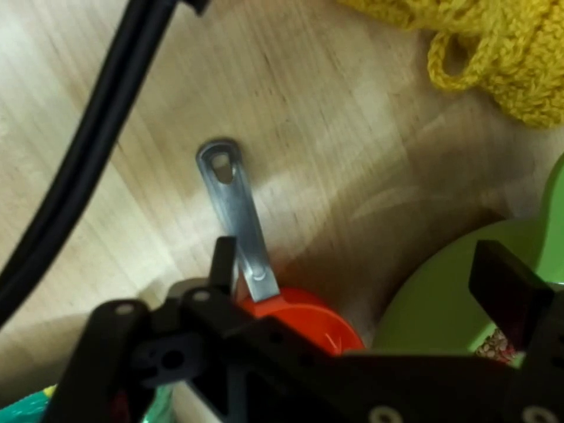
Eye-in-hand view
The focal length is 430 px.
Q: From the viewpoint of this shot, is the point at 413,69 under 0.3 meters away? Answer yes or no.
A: Yes
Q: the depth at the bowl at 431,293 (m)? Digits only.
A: 0.192
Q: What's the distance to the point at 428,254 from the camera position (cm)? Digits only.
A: 25.3
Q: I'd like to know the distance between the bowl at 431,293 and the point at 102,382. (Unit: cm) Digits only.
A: 14.9
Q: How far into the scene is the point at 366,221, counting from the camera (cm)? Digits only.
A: 23.3
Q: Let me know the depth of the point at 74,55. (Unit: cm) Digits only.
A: 16.9
